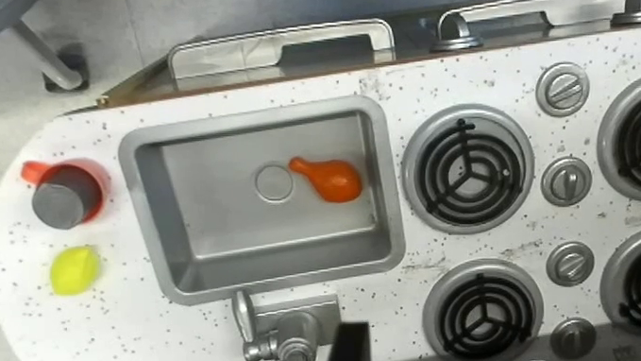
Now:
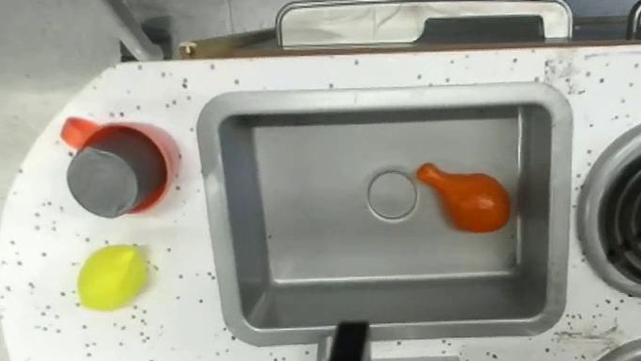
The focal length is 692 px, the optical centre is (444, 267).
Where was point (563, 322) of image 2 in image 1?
[406, 259]
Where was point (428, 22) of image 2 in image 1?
[284, 48]
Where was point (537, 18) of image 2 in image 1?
[366, 36]
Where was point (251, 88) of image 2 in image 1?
[153, 123]
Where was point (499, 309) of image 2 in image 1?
[362, 256]
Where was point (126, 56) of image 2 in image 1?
[49, 84]
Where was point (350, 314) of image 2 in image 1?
[256, 273]
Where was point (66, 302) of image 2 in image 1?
[42, 293]
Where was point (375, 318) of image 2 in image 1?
[274, 274]
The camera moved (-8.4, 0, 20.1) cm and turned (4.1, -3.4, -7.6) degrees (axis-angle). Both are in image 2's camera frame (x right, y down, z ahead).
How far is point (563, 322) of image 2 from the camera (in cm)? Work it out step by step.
Same point in image 1: (406, 259)
Lens distortion: small
Without the rotation = (406, 259) rotated by (-4.1, 3.4, 7.6) degrees = (445, 306)
Disparity in x = 445 - 563 = -118 px
Pixels from centre = 445 - 444 = 1 px
Depth = (focal length · move right - pixels from centre · move ahead) / disparity = (692 · (-8.4) - 1 · 20.1) / (-118) = (-5812.8 - 20.1) / (-118) = -5832.9 / (-118) = 49.4 cm
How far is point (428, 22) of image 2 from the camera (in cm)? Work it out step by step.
Same point in image 1: (284, 48)
Lens distortion: small
Without the rotation = (284, 48) rotated by (-4.1, 3.4, 7.6) degrees = (355, 87)
Disparity in x = 355 - 428 = -73 px
Pixels from centre = 355 - 444 = -89 px
Depth = (focal length · move right - pixels from centre · move ahead) / disparity = (692 · (-8.4) - (-89) · 20.1) / (-73) = (-5812.8 - (-1788.9)) / (-73) = -4023.9 / (-73) = 55.1 cm
